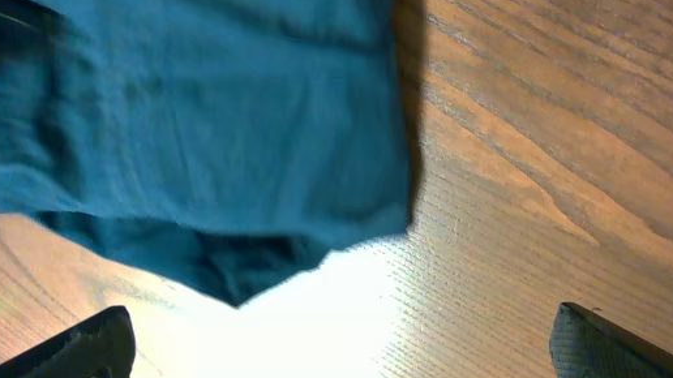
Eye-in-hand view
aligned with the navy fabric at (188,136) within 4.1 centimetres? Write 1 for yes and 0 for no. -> 0
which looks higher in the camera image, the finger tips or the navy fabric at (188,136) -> the navy fabric at (188,136)
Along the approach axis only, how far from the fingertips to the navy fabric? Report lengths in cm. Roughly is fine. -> 14
